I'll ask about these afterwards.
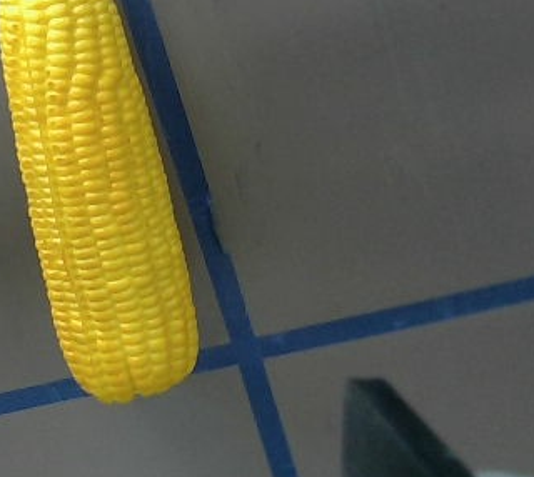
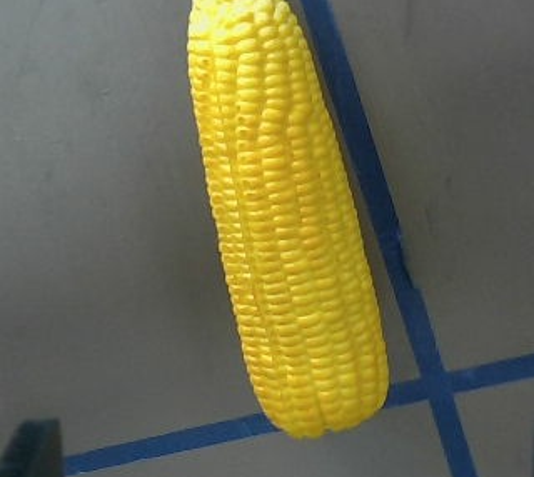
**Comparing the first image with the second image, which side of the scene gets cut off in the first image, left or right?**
left

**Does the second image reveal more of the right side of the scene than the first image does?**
no

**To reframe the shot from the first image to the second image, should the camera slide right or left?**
left

